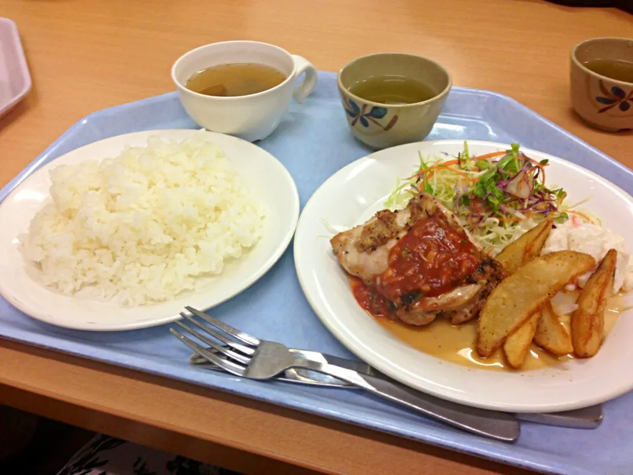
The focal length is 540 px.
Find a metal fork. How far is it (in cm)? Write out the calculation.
Position in the image: (283, 359)
Endpoints: (170, 330), (518, 433)
Size in the image = √((518 − 170)² + (433 − 330)²) = 363 px
Physical size ≈ 19.3 cm
Distance = focal length × physical size ÷ size in the image = 540 × 19.3 ÷ 363 = 28.7 cm
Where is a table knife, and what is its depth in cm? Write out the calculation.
Position in the image: (364, 368)
Endpoints: (192, 355), (601, 421)
Size in the image = √((601 − 192)² + (421 − 355)²) = 414 px
Physical size ≈ 21.9 cm
Distance = focal length × physical size ÷ size in the image = 540 × 21.9 ÷ 414 = 28.6 cm
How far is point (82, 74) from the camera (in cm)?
54.0
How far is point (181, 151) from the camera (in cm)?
39.3
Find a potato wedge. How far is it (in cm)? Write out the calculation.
Position in the image: (525, 295)
Endpoints: (477, 342), (578, 252)
Size in the image = √((578 − 477)² + (342 − 252)²) = 135 px
Physical size ≈ 7.4 cm
Distance = focal length × physical size ÷ size in the image = 540 × 7.4 ÷ 135 = 29.6 cm
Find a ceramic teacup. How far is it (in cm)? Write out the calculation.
Position in the image: (248, 107)
Endpoints: (178, 90), (314, 87)
Size in the image = √((314 − 178)² + (90 − 87)²) = 136 px
Physical size ≈ 10.7 cm
Distance = focal length × physical size ÷ size in the image = 540 × 10.7 ÷ 136 = 42.5 cm
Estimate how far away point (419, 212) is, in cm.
34.2
